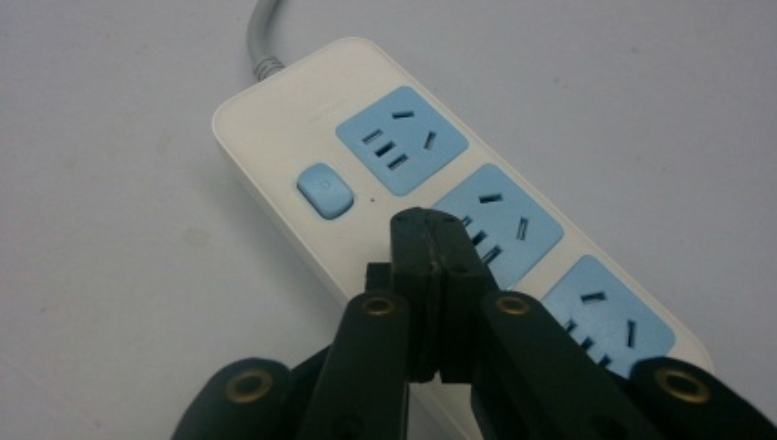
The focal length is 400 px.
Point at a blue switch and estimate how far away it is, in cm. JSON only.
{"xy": [327, 193], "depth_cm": 12.2}
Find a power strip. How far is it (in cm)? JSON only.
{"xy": [349, 151], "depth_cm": 13.1}
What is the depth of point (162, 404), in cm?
12.3
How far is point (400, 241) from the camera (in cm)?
8.6
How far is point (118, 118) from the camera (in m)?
0.164
